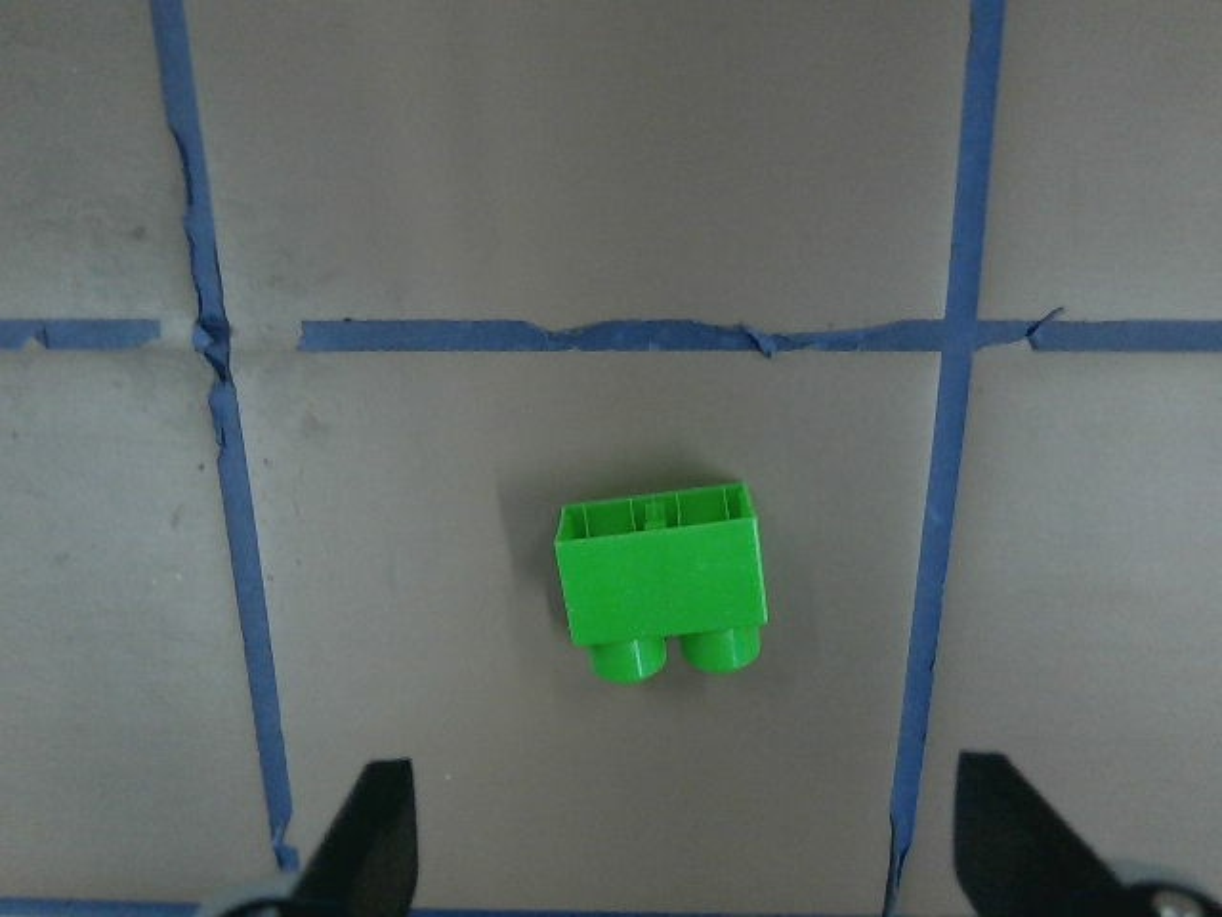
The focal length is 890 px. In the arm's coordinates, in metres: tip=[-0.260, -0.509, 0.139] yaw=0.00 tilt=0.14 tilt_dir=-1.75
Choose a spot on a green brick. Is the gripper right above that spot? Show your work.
Green brick: pixel (659, 591)
Spot straight below the gripper: (663, 553)
Error right in the image ≈ -0.001 m
Error up in the image ≈ -0.012 m
Image right, in the arm's axes = (cos(yaw), sin(yaw)) = (cos(0.00), sin(0.00)) = (1.000, 0.000)
Image up, in the arm's axes = (-sin(yaw), cos(yaw)) = (0.000, 1.000)
Move = error right * image right + error up * image up = -0.001 * (1.000, 0.000) + (-0.012) * (0.000, 1.000) = (-0.001, -0.012) m
Goal = tip + move = (-0.260, -0.509) + (-0.001, -0.012) = (-0.261, -0.521) m
Length of the move = sqrt((-0.001)^2 + (-0.012)^2) = 0.012 m
Lined up (within 0.02 m)? 0.012 < 0.02, so yes
